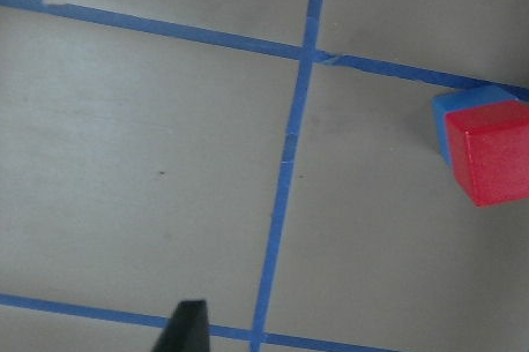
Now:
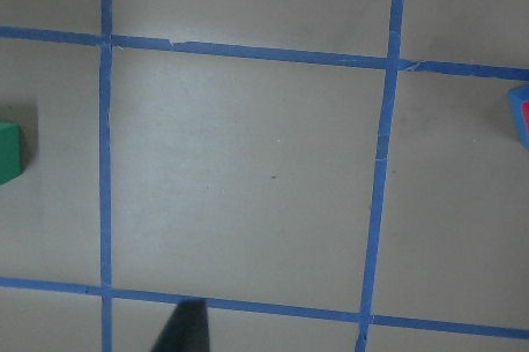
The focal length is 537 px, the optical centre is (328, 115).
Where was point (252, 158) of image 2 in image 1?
[136, 149]
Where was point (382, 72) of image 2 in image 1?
[296, 62]
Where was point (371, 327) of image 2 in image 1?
[263, 346]
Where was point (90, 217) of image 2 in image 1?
out of view
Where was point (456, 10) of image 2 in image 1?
[384, 1]
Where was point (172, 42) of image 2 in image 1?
[46, 2]
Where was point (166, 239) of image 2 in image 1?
[29, 235]
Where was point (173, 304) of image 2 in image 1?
[34, 309]
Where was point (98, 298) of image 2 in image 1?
out of view
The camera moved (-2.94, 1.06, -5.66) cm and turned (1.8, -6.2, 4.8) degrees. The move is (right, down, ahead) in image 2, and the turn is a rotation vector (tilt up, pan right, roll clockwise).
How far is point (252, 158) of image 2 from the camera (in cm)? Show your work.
Match in image 1: (136, 149)
Lens distortion: small
With the camera's turn undone = (136, 149) rotated by (-1.8, 6.2, -4.8) degrees = (203, 178)
Disparity in x = 203 - 252 = -49 px
Pixels from centre = 203 - 328 = -125 px
Depth = (focal length · move right - pixels from centre · move ahead) / disparity = (537 · (-2.94) - (-125) · (-5.66)) / (-49) = (-1578.78 - 707.5) / (-49) = -2286.28 / (-49) = 46.7 cm
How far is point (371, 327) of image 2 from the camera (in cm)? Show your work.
Match in image 1: (263, 346)
Lens distortion: small
With the camera's turn undone = (263, 346) rotated by (-1.8, 6.2, -4.8) degrees = (341, 367)
Disparity in y = 367 - 327 = 40 px
Pixels from centre = 367 - 115 = 252 px
Depth = (focal length · move down - pixels from centre · move ahead) / disparity = (537 · 1.06 - 252 · (-5.66)) / 40 = (569.22 - (-1426.32)) / 40 = 1995.54 / 40 = 49.9 cm
